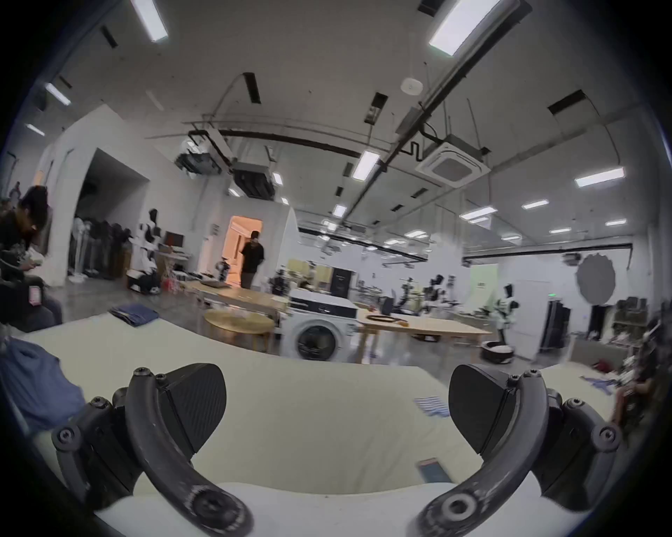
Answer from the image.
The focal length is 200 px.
Point (226, 200) from point (410, 423), distance, in inches? Round it. Write numbers in words. Two hundred ninety-one inches
How far is point (226, 200) from me, looking through this camera, in inches? Round it. Write numbers in words. Two hundred thirty-six inches
As seen in the photo, which lies farther from the camera: point (410, 392) or point (228, 401)? Point (410, 392)
Point (410, 423) nearer to the lens than point (228, 217)? Yes
ok so point (312, 392) and point (206, 246), which one is further away from the camera in this shot Point (206, 246)
What distance separates point (206, 246) from point (228, 217), in inches? Round it. Write numbers in words. Fifty-two inches
how far is it point (312, 392) to point (228, 401)
In inches, please. Round it. Write numbers in words. Fifteen inches
